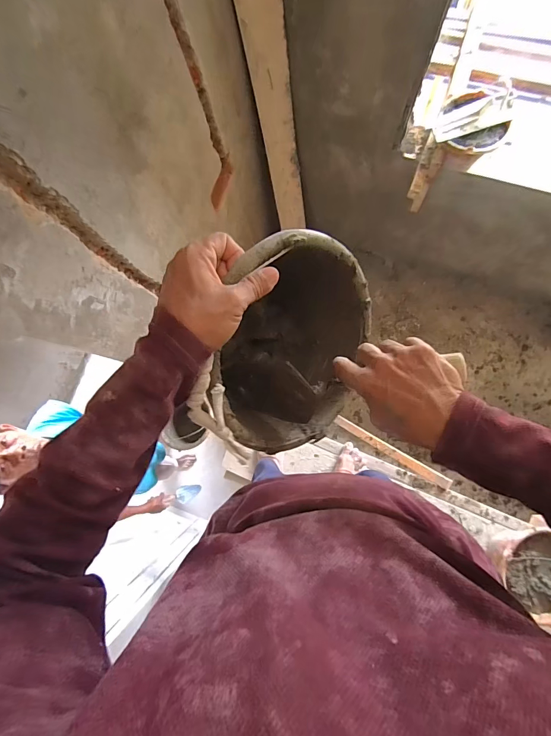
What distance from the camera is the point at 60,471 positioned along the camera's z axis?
264mm

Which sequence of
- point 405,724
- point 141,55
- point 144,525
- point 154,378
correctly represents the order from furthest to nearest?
point 144,525 → point 141,55 → point 154,378 → point 405,724

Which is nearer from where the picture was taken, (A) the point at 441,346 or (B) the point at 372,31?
(B) the point at 372,31

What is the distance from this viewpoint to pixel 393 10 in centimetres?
101.4

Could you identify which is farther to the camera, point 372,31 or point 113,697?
point 372,31

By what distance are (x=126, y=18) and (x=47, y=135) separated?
1.108ft

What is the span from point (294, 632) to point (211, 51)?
57.30 inches

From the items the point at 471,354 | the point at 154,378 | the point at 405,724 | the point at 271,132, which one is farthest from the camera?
the point at 471,354

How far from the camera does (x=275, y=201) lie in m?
1.881

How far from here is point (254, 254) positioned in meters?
0.335

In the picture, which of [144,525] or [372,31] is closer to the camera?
[372,31]

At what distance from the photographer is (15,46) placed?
1.883 feet

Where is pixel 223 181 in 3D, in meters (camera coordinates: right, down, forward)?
(-0.208, -0.749, 1.439)

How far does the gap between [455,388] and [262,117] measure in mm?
1553

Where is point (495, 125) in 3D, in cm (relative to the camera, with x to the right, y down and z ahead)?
(75.0, -82.5, 122.4)

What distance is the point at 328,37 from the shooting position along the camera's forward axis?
1137mm

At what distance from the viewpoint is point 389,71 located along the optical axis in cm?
116.3

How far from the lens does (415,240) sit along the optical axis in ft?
6.743

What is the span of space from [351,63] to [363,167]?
19.29 inches

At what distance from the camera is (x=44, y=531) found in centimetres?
25.5

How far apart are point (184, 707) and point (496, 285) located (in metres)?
2.422

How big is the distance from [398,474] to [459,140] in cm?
120.8

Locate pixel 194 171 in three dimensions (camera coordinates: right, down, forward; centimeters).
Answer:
(-27.3, -66.1, 120.8)
